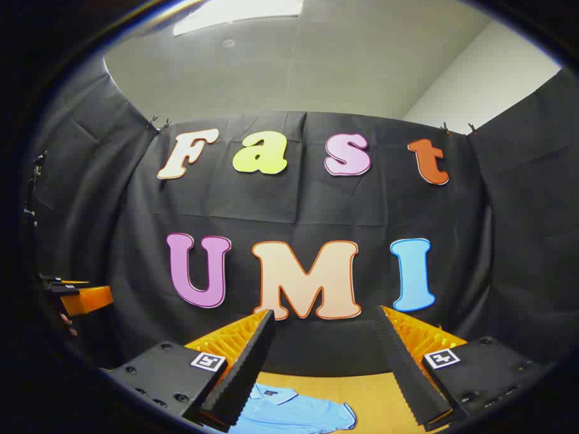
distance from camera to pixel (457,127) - 152 cm.
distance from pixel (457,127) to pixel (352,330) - 256 cm.
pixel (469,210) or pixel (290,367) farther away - Pixel (469,210).
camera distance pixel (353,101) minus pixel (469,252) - 234 cm.
